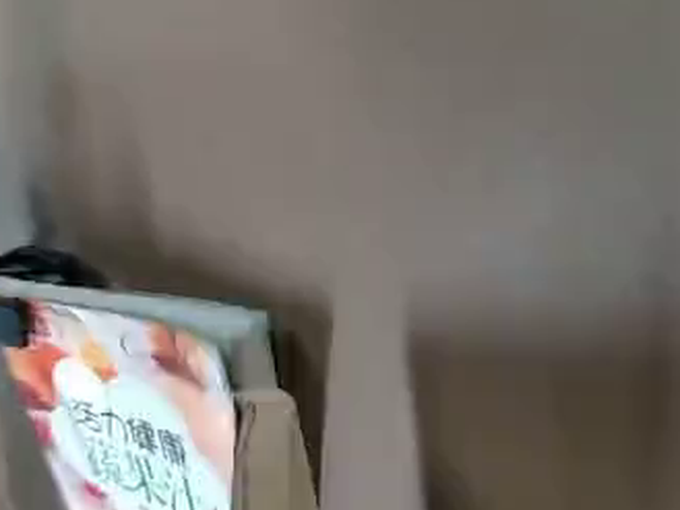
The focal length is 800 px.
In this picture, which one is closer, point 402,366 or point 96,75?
point 402,366

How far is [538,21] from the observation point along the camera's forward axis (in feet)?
0.707

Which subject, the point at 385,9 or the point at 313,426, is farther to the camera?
the point at 313,426

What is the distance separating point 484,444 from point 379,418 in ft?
0.157

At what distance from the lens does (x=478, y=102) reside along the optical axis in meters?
0.234

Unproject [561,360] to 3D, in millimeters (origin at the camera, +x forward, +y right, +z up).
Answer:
(222, 61, -30)

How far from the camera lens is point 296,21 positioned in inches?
11.28

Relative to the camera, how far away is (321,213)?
0.955 feet

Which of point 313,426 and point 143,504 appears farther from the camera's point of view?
point 143,504

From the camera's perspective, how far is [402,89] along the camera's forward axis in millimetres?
255

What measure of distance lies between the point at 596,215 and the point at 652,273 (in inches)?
0.82

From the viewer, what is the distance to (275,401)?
0.738 ft

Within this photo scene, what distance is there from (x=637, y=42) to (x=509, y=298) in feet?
0.250

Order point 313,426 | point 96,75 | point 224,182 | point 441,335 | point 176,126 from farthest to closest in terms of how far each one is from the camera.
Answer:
point 96,75 → point 176,126 → point 224,182 → point 313,426 → point 441,335

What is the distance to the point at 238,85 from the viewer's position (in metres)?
0.318

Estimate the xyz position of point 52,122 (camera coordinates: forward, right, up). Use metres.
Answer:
(0.457, -0.163, 0.074)

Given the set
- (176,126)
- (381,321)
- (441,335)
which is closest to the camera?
(441,335)

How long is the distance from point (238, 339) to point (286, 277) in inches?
1.26

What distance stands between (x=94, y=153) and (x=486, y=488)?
279 millimetres

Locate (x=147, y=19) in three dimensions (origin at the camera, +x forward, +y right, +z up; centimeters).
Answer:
(36.1, -8.5, 10.3)

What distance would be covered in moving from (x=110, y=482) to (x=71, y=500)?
0.203ft

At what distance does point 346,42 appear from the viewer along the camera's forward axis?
27.0 centimetres

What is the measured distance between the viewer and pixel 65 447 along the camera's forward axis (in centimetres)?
41.1
